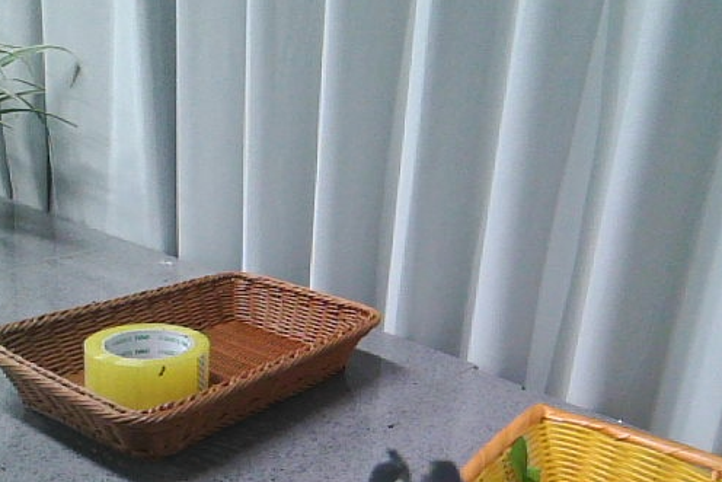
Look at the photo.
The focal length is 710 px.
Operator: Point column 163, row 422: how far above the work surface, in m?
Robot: approx. 0.056 metres
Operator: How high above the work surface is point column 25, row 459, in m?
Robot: approx. 0.000 metres
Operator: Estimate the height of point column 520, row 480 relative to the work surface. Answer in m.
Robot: approx. 0.044 metres
